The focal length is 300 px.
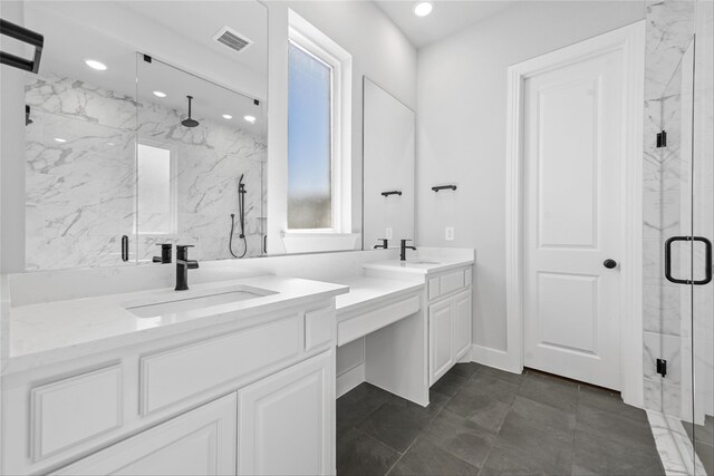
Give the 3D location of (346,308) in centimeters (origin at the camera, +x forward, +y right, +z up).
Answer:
(128, -5, -30)

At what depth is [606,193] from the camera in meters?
2.08

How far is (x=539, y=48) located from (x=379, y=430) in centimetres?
287

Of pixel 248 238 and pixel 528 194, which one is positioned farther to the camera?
pixel 528 194

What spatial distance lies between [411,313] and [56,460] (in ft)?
4.86

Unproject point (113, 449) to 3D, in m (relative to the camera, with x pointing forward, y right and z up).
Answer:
(0.65, -0.53, -0.46)

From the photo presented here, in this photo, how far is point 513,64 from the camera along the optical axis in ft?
7.80

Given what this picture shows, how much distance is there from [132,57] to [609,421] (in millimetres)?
2920

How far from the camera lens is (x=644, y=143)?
73.6 inches

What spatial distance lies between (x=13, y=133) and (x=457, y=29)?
2.98 meters

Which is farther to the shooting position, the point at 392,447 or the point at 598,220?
the point at 598,220

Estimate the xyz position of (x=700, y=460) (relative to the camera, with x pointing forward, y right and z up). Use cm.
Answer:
(127, 146, -95)

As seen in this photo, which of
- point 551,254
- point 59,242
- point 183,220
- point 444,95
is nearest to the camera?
point 59,242

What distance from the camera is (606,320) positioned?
207 centimetres

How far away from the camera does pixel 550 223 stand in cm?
228

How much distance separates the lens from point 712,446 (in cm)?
117

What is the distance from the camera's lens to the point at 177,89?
1245 millimetres

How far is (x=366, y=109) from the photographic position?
227 cm

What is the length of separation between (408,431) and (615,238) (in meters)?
1.86

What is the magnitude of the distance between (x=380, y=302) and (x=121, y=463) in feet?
3.57

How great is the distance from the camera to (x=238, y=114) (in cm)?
147

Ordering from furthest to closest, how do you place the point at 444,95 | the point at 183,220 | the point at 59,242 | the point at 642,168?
1. the point at 444,95
2. the point at 642,168
3. the point at 183,220
4. the point at 59,242

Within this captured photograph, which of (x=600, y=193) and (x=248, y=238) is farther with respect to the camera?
(x=600, y=193)
